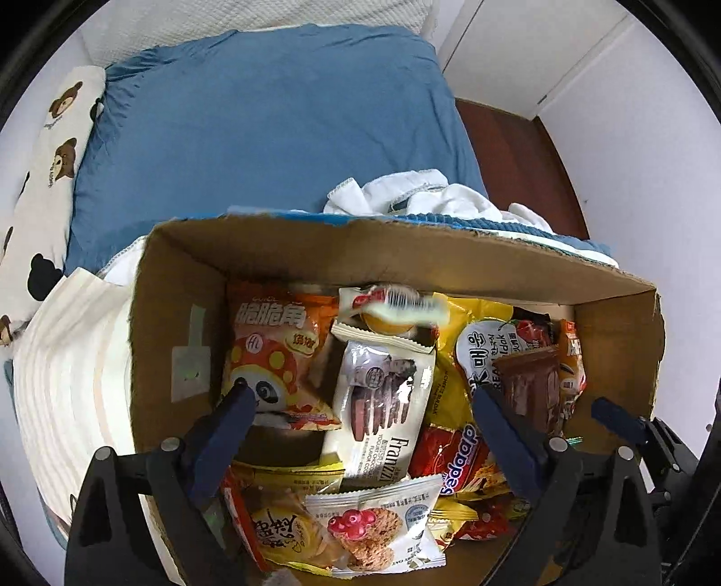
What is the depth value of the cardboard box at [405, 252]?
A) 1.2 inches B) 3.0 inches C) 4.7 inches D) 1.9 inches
C
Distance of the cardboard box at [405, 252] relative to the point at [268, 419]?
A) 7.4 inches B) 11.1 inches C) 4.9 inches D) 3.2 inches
C
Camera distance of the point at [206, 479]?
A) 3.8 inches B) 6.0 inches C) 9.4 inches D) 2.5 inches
D
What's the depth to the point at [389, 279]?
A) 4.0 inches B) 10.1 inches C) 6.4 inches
C
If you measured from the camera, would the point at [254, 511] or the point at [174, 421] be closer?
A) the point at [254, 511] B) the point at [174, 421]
B
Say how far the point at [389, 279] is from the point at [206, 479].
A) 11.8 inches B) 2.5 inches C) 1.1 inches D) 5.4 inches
D
